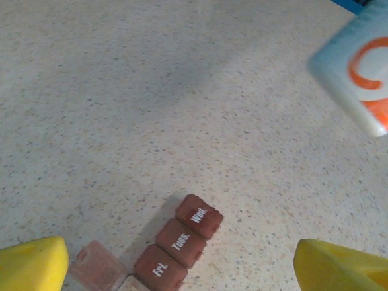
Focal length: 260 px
The separation between the fingertips and the containers at (178, 253) measures 128mm.
Along where the gripper points, the separation between its tips and the bottle at (360, 73) is 25mm.
Centering the tool tip on the bottle at (360, 73) calls for a sideways translation of 61mm to the right.
In the camera picture, the jaws need to travel toward the bottle at (360, 73) by going up.
